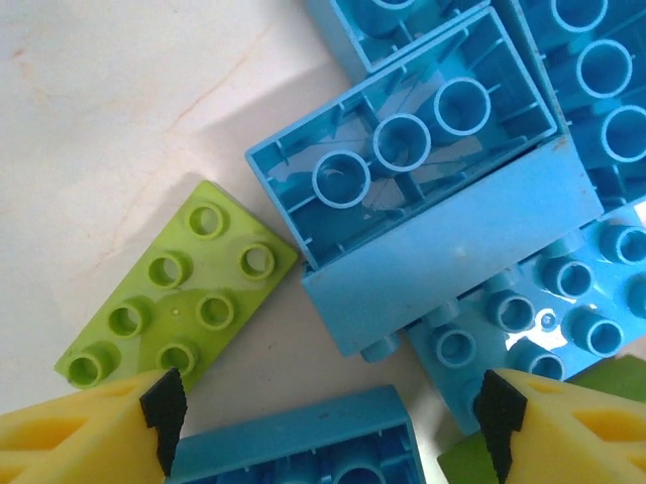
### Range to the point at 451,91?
The distance from the camera to the point at 451,91 comes out to 9.2 centimeters.

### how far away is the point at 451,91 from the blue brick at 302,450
The 3D distance between the blue brick at 302,450 and the point at 451,91 comes to 9.1 centimeters.

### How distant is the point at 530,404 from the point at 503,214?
The point at 503,214 and the point at 530,404 are 3.7 centimeters apart.

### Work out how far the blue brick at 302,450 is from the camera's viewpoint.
As far as I can tell, the blue brick at 302,450 is 9.2 centimeters from the camera.

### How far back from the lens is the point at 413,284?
From the lens, the point at 413,284 is about 8.2 centimeters away.

